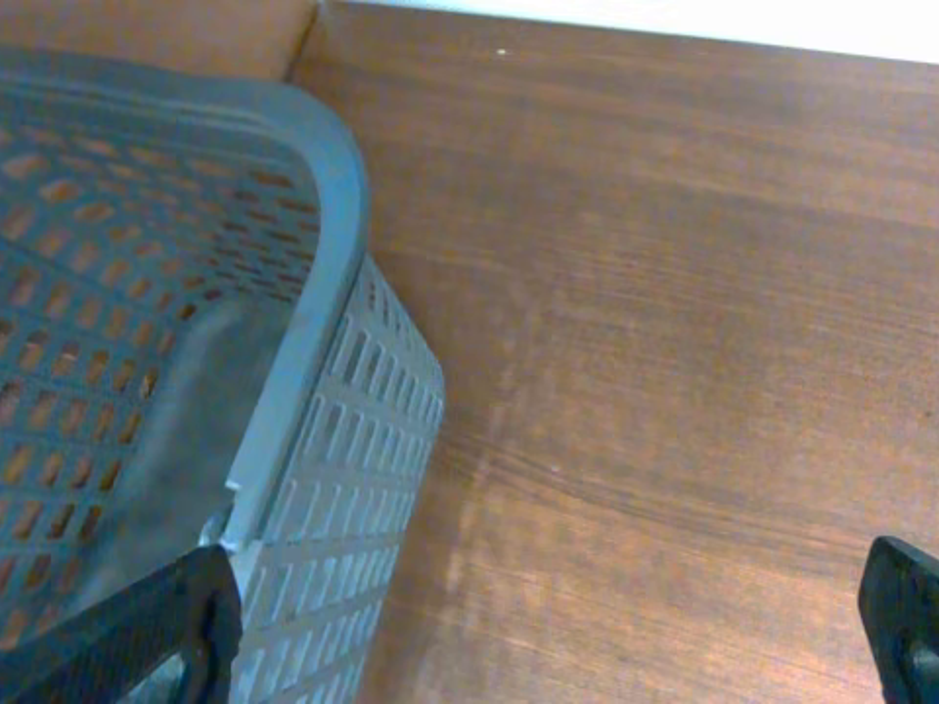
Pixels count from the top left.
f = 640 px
Estimate the distance from the camera to the grey slatted basket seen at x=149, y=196. Answer in meters. 0.375 m
hmm, the grey slatted basket... left of my hand or right? left
